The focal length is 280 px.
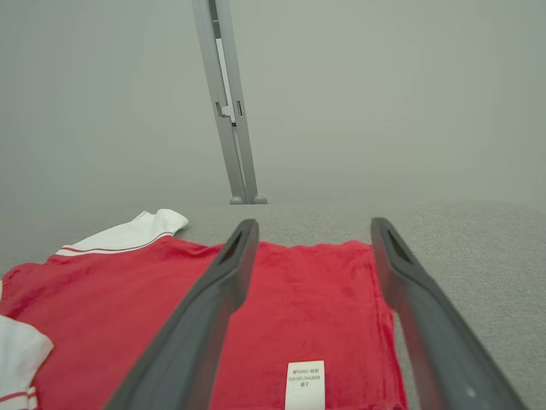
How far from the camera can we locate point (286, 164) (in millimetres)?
774

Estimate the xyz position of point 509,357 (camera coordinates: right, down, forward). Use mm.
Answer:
(186, 121, 197)

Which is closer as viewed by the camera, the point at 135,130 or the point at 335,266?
the point at 335,266

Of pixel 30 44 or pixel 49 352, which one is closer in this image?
pixel 49 352

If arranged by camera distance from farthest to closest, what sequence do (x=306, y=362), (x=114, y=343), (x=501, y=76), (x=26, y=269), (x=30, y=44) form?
1. (x=30, y=44)
2. (x=501, y=76)
3. (x=26, y=269)
4. (x=114, y=343)
5. (x=306, y=362)

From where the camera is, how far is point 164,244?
367mm

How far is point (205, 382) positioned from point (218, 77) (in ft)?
2.406

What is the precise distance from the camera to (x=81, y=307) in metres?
0.306

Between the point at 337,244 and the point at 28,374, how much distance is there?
0.315m

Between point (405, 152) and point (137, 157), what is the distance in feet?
2.415

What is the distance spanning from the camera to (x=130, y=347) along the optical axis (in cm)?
25.5

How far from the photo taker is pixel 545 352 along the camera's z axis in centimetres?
19.6

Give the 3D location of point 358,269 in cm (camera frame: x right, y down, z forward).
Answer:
(8.9, 6.8, 28.8)

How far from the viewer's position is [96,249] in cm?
39.9

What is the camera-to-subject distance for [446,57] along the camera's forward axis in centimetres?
59.2

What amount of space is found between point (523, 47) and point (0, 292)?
1.003 meters

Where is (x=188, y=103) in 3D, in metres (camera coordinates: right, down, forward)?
(-0.213, -0.259, 0.738)

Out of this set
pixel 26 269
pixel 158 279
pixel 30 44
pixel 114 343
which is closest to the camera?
pixel 114 343

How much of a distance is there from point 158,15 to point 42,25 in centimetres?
30.3

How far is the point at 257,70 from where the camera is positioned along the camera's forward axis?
0.674 metres

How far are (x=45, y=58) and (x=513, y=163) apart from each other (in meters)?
1.236

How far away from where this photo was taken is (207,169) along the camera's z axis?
0.813 metres

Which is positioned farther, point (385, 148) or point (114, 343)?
point (385, 148)
